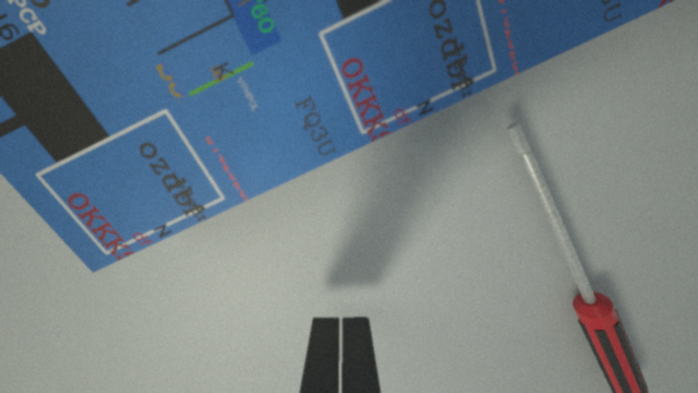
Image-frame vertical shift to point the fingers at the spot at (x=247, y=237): up
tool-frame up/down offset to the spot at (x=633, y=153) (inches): up: 2
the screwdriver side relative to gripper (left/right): right
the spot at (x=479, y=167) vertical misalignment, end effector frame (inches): up: 2
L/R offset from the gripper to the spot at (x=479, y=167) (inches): right: 2
